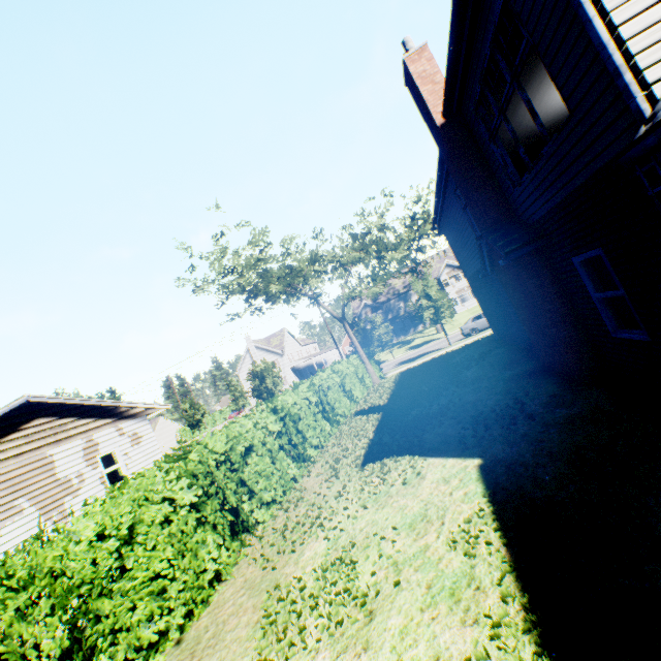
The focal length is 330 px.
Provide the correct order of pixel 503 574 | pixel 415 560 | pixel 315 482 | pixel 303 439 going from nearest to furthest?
pixel 503 574
pixel 415 560
pixel 315 482
pixel 303 439

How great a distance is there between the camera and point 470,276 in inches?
645

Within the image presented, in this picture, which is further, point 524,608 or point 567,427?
point 567,427

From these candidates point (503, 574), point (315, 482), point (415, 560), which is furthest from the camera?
point (315, 482)

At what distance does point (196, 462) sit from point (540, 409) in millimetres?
7328

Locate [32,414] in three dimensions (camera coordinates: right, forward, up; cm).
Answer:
(-1164, 1291, -329)

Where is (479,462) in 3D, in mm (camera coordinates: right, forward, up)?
(2701, 5980, -2383)

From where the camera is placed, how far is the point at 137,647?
4.52m

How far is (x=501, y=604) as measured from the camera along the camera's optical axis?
3221 millimetres

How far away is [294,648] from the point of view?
12.6 ft

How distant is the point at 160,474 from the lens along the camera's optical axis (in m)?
6.17

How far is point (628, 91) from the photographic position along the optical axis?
3.27 metres

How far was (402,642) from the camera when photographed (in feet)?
10.9

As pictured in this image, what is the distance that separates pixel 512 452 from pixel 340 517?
11.1 feet

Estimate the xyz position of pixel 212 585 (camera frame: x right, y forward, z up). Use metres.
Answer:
(-2.15, 6.00, -4.62)

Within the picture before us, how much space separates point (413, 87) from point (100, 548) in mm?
11267

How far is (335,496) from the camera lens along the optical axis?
24.1ft

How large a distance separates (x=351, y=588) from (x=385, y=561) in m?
0.57

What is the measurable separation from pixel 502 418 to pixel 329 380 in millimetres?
9741

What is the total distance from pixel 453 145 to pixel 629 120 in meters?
4.84

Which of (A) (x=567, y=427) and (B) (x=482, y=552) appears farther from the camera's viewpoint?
(A) (x=567, y=427)

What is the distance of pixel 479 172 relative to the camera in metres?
7.77
